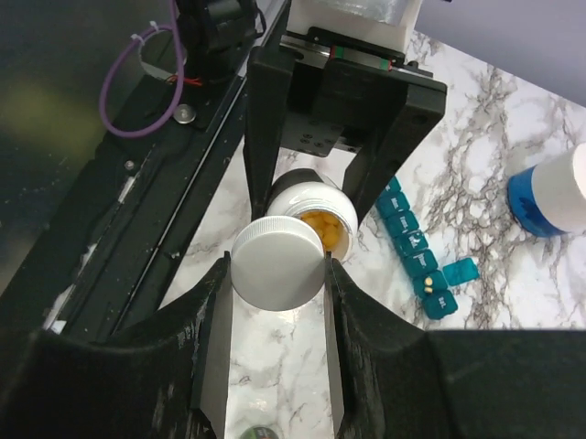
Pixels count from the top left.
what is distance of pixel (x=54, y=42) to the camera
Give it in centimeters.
~49.1 centimeters
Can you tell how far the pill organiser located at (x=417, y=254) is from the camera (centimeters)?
~47.1 centimeters
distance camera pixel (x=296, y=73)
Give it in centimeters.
~18.7 centimeters
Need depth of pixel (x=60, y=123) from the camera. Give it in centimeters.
~45.8 centimeters
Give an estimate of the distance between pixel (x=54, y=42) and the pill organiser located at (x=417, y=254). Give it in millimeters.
~573 millimeters
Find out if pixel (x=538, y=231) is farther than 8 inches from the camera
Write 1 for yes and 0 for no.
1
